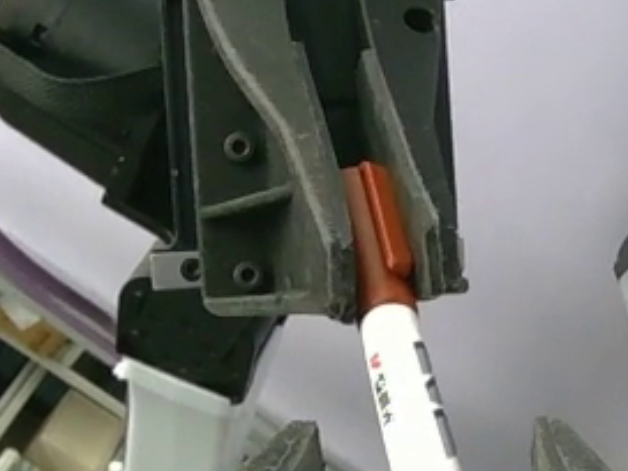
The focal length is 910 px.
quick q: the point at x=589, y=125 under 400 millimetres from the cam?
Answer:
no
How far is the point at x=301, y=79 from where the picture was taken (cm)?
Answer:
18.7 centimetres
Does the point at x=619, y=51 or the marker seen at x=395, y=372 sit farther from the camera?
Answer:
the point at x=619, y=51
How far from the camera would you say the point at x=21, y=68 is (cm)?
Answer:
31.0 centimetres
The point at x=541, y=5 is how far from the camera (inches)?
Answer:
23.6 inches
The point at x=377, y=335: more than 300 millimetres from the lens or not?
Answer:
no
